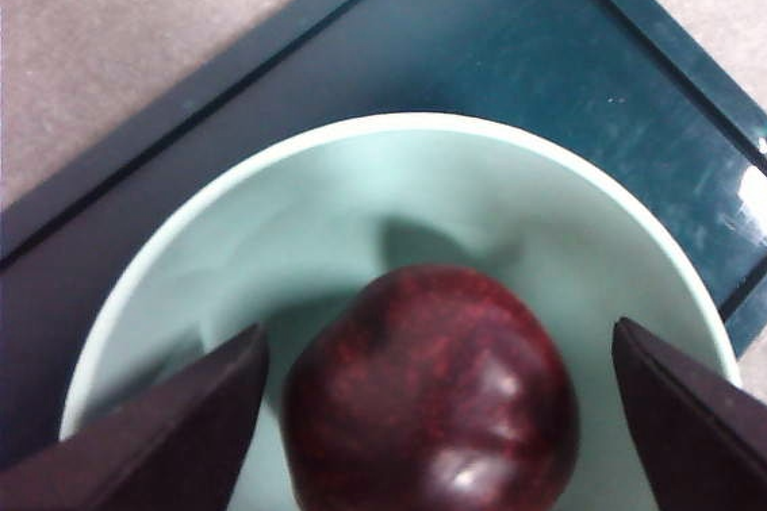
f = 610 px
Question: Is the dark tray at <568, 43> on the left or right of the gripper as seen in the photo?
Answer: right

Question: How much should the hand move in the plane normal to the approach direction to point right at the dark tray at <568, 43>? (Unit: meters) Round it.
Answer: 0.04m to the right; 0.05m up

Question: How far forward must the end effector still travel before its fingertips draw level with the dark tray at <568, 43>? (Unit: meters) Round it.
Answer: 0.09m

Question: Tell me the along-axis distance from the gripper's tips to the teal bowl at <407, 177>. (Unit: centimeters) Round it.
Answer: 3cm

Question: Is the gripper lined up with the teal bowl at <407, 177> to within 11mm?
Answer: nope

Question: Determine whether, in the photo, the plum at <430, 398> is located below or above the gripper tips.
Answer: below

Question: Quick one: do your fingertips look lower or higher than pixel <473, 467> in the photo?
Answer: higher

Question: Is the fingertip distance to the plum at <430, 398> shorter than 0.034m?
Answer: yep

